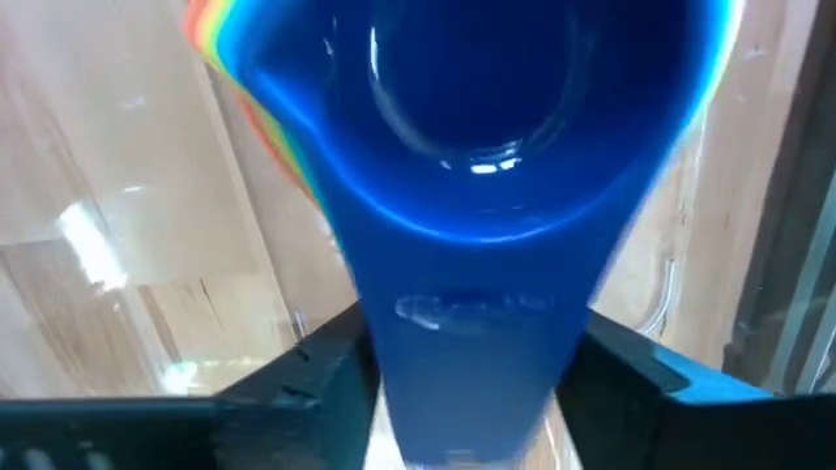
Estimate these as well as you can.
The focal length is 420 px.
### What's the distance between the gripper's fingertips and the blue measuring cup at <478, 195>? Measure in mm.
46 mm from the fingertips.

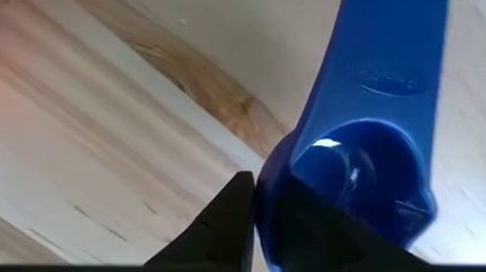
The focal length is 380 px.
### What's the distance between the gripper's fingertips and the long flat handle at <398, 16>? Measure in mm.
66 mm from the fingertips.

